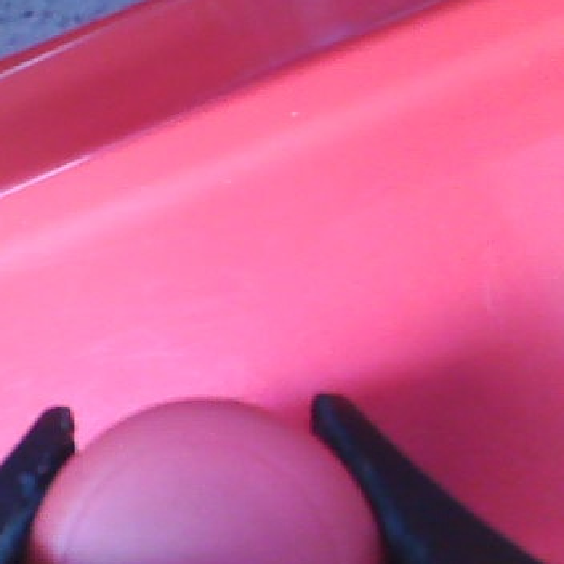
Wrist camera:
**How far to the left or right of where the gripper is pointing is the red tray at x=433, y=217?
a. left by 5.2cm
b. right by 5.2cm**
b

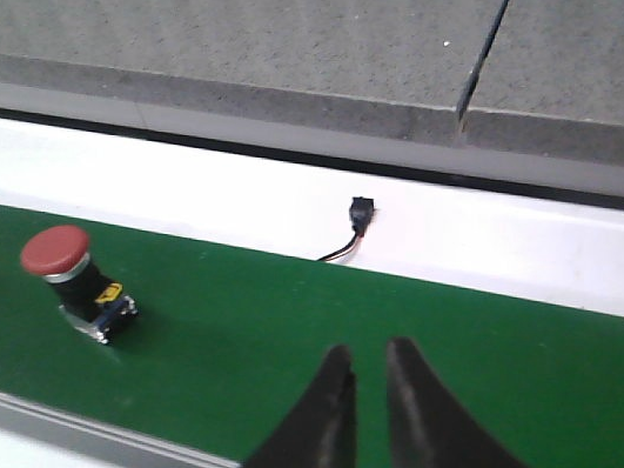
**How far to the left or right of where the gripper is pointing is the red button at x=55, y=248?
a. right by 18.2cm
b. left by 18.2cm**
b

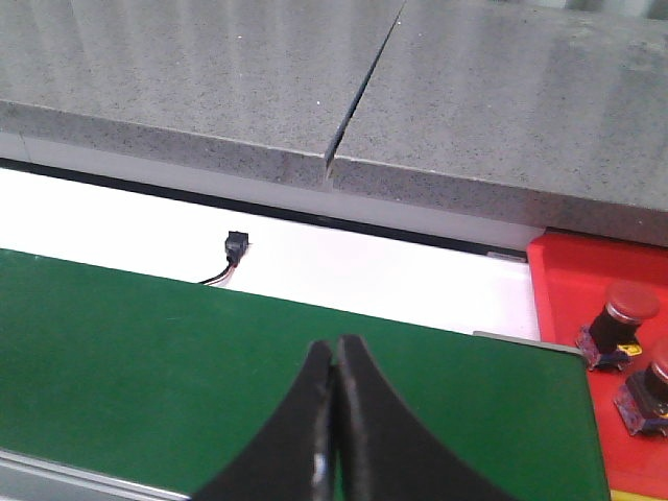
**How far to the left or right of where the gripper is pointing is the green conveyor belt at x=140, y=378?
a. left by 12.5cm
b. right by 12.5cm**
a

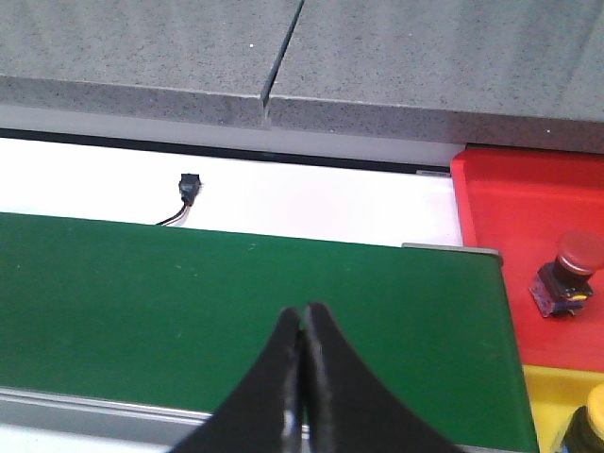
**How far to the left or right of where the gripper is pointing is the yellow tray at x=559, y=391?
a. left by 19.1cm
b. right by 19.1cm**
b

